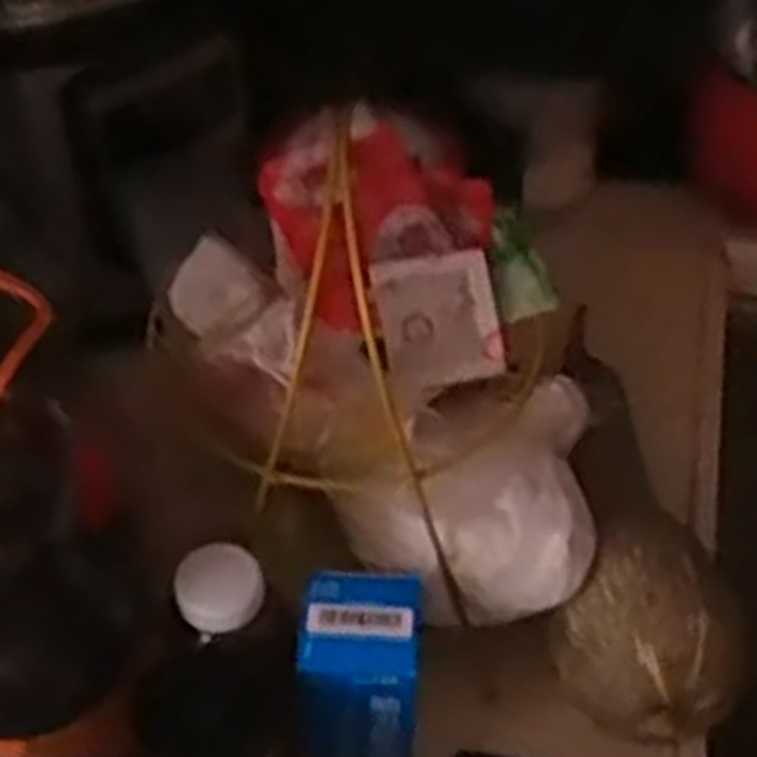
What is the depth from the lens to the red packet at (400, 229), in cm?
67.0
